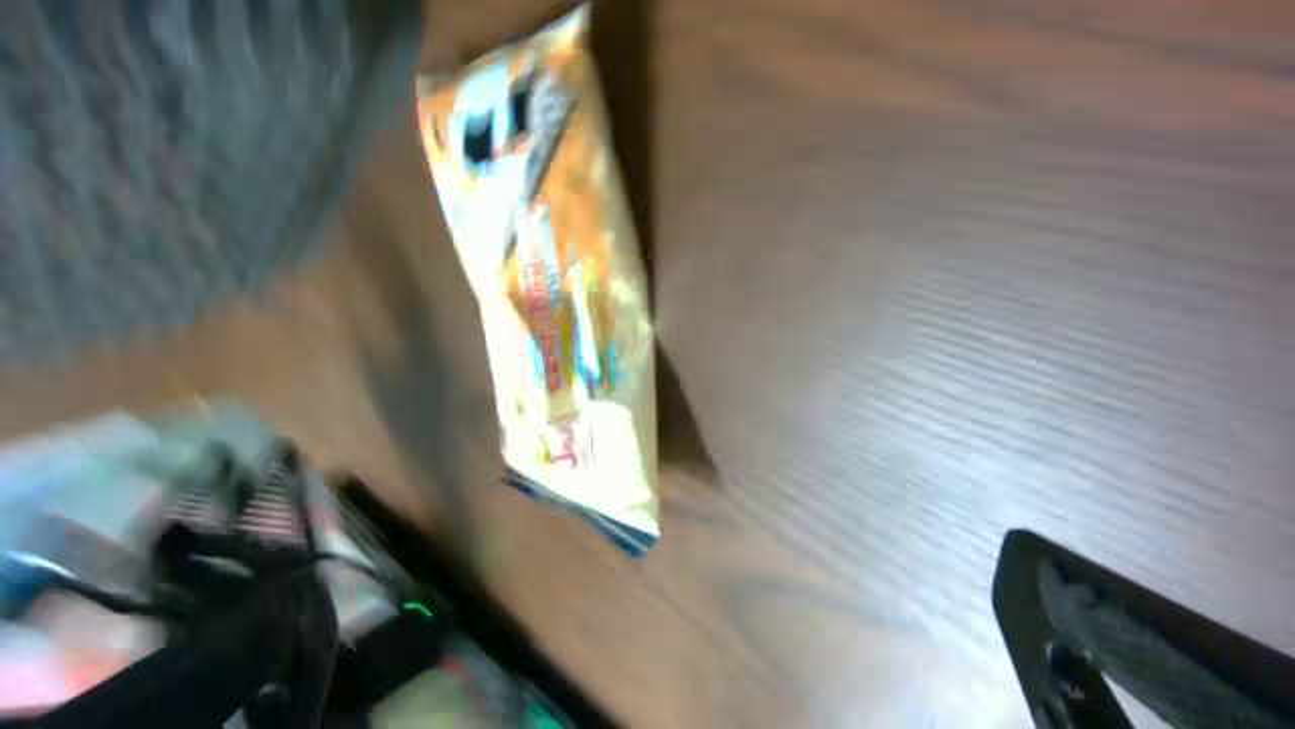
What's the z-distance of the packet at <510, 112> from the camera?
23.7 centimetres.

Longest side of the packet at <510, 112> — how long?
20.4 centimetres.

